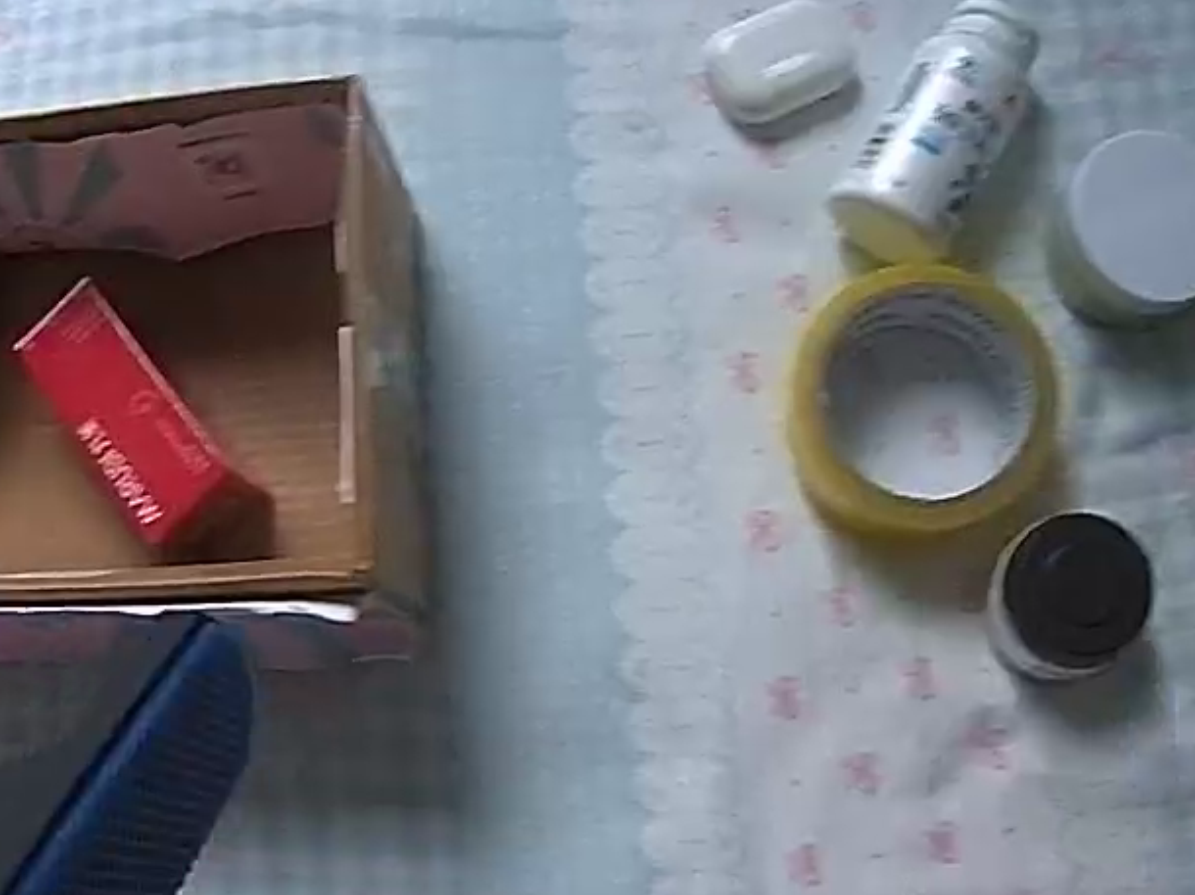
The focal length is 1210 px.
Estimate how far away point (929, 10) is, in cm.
48.2
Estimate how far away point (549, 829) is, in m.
0.370
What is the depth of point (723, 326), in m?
0.436
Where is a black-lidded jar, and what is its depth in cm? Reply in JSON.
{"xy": [1072, 596], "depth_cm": 36.5}
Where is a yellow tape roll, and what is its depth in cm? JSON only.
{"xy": [925, 400], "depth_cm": 42.8}
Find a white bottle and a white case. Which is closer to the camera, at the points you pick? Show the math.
White bottle: pixel (935, 136), depth ≈ 41.6 cm
White case: pixel (782, 61), depth ≈ 45.8 cm
Depths: 41.6 < 45.8
Answer: white bottle
